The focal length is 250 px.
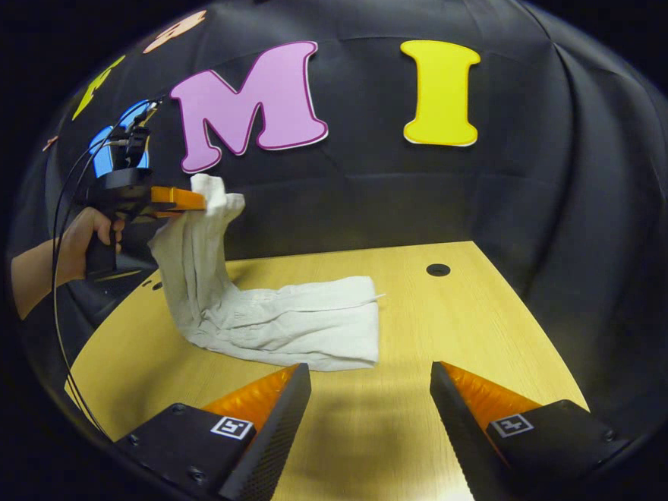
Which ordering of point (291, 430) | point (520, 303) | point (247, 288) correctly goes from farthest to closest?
point (247, 288) > point (520, 303) > point (291, 430)

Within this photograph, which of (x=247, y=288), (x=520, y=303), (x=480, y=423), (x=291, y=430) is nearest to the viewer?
(x=480, y=423)

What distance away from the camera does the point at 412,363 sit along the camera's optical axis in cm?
30.3

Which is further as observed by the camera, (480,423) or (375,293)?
(375,293)

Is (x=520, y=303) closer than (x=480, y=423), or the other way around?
(x=480, y=423)

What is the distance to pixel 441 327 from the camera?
0.35m

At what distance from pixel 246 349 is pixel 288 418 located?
32.5cm

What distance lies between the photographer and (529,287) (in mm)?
550

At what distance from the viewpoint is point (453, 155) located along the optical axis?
1.482 feet

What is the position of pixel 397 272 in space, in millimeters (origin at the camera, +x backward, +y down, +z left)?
(-525, 54, -141)

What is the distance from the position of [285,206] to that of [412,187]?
29.8cm

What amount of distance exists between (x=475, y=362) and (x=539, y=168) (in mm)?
535

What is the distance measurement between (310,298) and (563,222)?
653 mm

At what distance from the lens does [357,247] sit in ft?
2.04

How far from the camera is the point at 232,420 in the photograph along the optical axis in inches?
2.66

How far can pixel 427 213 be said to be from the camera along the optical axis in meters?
0.55

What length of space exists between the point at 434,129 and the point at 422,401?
1.816 ft

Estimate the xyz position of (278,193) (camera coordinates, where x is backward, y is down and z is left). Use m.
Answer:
(-0.542, -0.151, 0.130)

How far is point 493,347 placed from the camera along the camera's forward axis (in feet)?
0.94

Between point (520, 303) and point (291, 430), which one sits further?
point (520, 303)

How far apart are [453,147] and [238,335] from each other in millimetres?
608

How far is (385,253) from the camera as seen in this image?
603 mm

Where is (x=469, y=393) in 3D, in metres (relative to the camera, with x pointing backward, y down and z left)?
(-0.087, 0.081, -0.065)
